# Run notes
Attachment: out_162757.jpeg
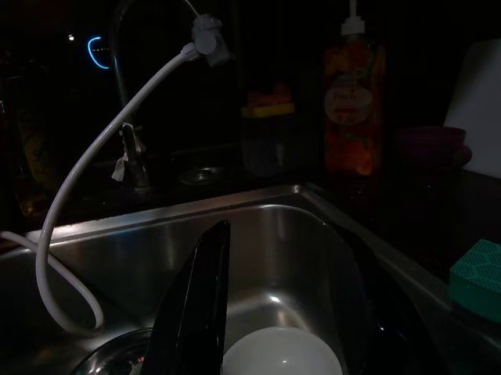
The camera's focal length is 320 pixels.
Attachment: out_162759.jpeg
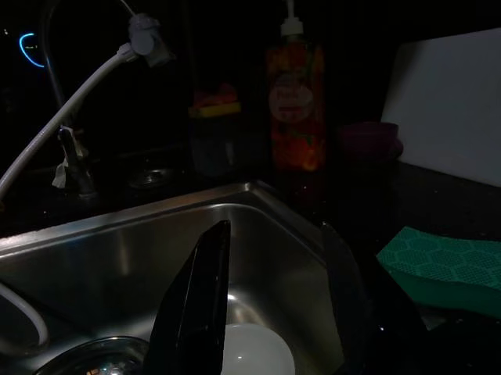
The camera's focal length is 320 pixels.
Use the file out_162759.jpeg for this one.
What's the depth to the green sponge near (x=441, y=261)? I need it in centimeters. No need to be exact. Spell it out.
Twenty-two centimetres
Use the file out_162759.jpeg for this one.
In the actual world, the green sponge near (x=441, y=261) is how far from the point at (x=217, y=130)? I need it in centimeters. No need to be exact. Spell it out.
Thirty-seven centimetres
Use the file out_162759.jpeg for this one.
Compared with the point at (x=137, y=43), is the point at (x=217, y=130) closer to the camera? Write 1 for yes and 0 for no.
0
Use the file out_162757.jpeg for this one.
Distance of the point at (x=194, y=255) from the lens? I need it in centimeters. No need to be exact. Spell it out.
Nine centimetres
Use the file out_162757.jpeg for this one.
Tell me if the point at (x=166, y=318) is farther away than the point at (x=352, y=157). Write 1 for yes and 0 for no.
0
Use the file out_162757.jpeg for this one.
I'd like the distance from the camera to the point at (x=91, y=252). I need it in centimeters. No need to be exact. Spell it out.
Forty-four centimetres
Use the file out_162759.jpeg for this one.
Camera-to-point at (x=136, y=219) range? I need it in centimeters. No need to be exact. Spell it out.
Forty-six centimetres
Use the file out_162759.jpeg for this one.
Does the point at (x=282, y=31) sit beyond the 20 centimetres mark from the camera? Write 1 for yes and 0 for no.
1
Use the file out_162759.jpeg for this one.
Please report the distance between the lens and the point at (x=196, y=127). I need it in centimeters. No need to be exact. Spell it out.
Fifty-one centimetres
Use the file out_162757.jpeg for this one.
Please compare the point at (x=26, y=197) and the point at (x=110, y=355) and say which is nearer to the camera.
The point at (x=110, y=355)
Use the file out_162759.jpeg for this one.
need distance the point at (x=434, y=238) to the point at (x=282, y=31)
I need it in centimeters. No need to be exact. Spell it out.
Thirty-five centimetres
